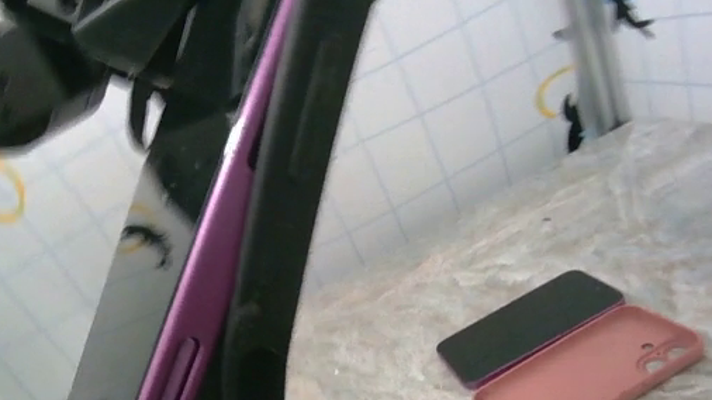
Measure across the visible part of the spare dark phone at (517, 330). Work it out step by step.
True size ≈ 14.6 cm
Edges: (452, 368), (601, 281)
Apparent size = √((601 − 452)² + (368 − 281)²) = 173 px
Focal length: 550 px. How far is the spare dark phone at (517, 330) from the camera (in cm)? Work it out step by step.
Distance = focal length × true size ÷ apparent size = 550 × 14.6 ÷ 173 = 46.4 cm
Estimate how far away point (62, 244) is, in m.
0.69
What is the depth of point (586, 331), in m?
0.43
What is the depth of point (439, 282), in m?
0.59
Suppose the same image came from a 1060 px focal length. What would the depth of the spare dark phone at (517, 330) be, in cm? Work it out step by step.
Distance = focal length × true size ÷ apparent size = 1060 × 14.6 ÷ 173 = 89.5 cm
